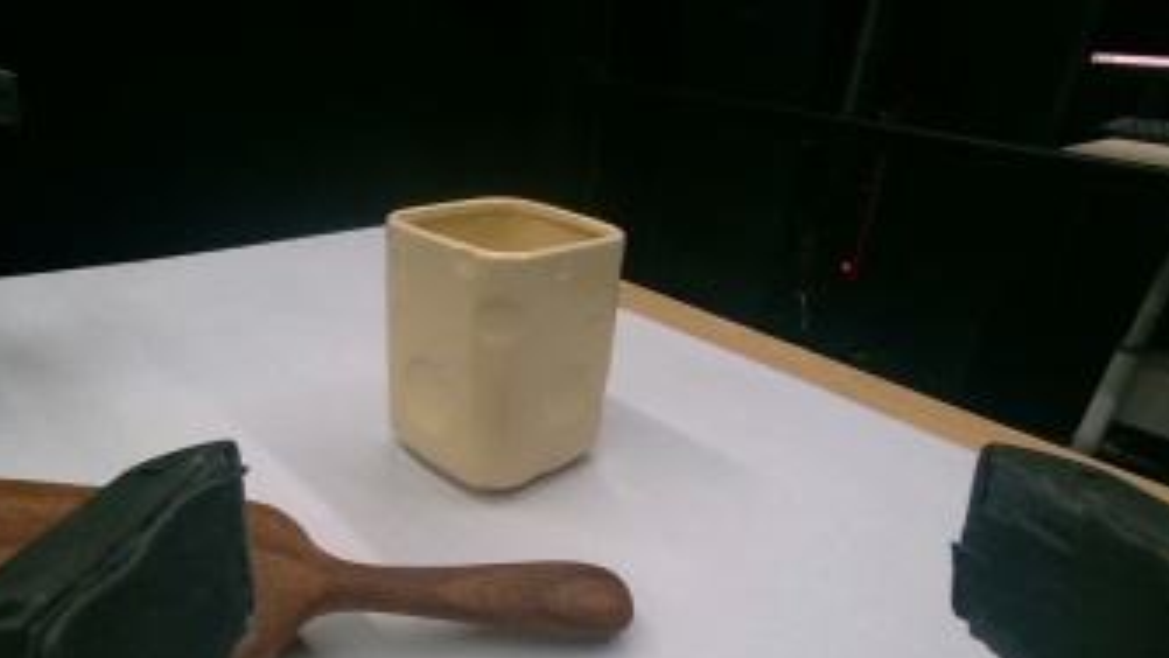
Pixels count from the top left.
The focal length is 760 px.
real length of the glossy cream ceramic cup: 137 millimetres
